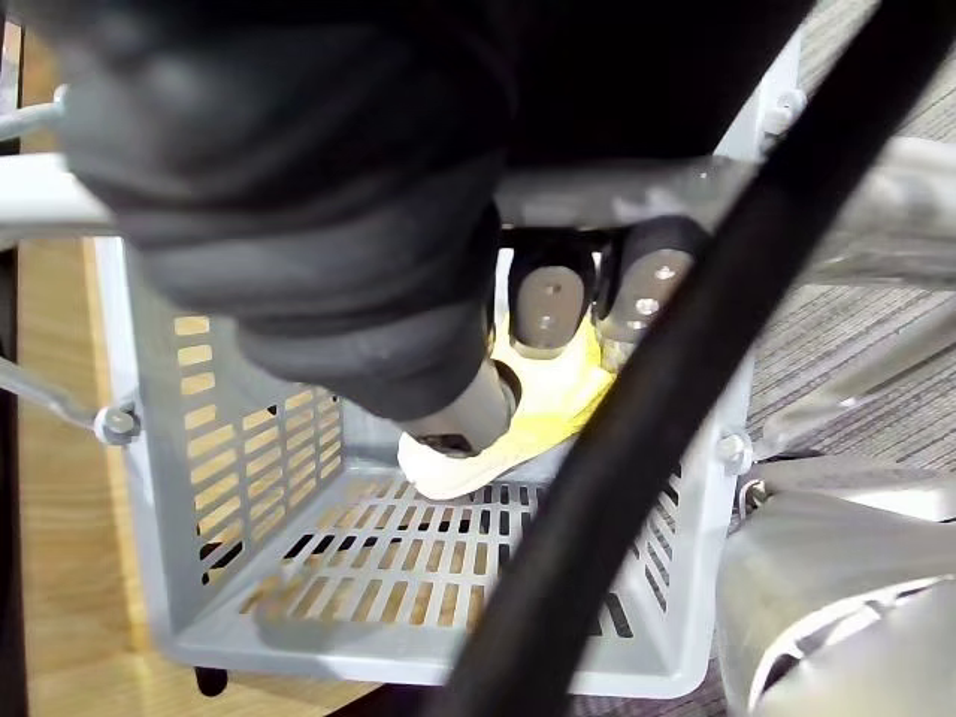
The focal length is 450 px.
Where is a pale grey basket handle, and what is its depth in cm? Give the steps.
Position in the image: (32, 190)
Endpoints: (48, 153), (57, 235)
Apparent size = √((57 − 48)² + (235 − 153)²) = 82 px
Physical size ≈ 1.6 cm
Distance from the camera = focal length × physical size ÷ apparent size = 450 × 1.6 ÷ 82 = 8.8 cm
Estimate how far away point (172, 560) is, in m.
0.234
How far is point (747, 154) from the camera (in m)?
0.171
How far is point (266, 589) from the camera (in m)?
0.276
